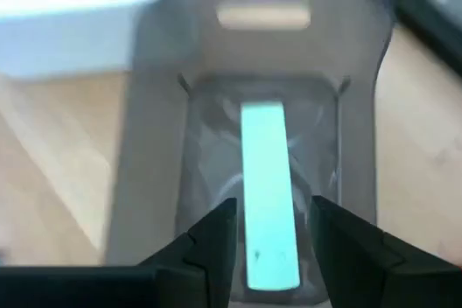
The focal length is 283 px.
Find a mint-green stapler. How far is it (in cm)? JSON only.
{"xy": [269, 188], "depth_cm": 16.5}
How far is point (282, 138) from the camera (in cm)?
17.8
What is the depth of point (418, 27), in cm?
22.3
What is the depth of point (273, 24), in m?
0.181
